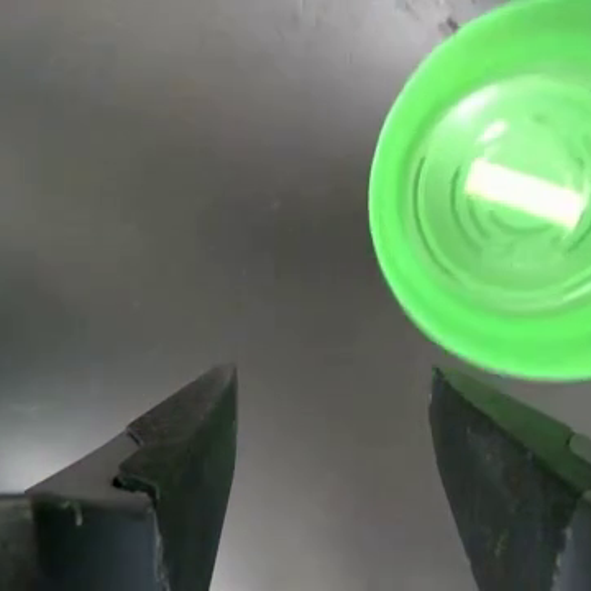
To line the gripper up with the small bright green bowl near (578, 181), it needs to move 11 centimeters to the right.
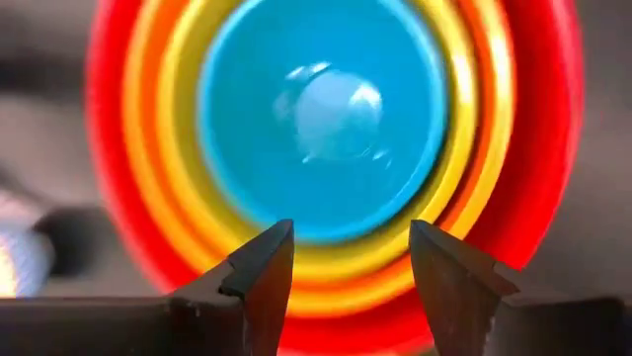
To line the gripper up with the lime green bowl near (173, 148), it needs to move 11 centimeters to the left.
